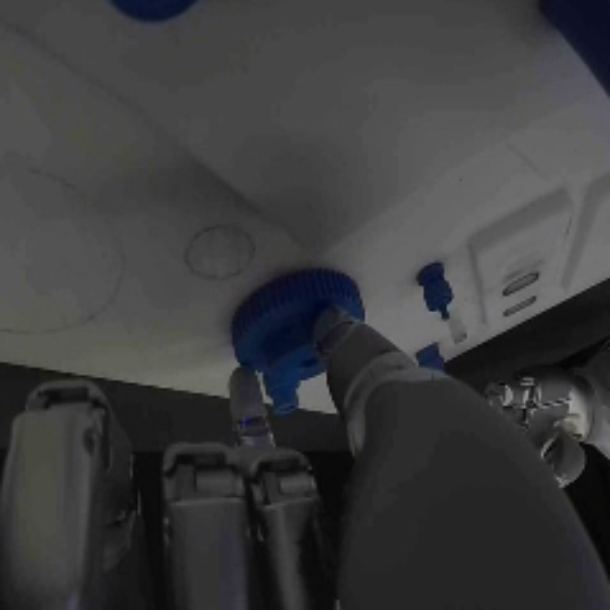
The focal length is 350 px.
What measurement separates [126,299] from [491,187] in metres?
0.140

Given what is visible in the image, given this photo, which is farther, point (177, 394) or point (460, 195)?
point (177, 394)

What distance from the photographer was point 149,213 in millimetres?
93

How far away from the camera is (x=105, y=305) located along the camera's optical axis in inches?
4.50

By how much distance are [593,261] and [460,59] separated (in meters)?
0.208

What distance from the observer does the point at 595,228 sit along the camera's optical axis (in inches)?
6.06

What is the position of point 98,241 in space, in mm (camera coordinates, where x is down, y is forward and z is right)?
(-17, 93, -60)

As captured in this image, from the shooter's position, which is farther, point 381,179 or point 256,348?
point 256,348

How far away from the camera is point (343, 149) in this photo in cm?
9.0

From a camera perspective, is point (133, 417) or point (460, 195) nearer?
point (460, 195)

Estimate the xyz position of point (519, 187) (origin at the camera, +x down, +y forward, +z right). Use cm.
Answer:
(-4.3, 12.6, 8.6)

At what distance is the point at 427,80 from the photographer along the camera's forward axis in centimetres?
7.7

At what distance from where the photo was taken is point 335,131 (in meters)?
0.085

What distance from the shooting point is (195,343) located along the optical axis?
0.155 meters

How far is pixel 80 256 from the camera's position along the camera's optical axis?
0.308 feet

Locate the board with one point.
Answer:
(47, 182)

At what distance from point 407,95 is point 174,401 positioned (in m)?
0.180

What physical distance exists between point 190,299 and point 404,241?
87 mm
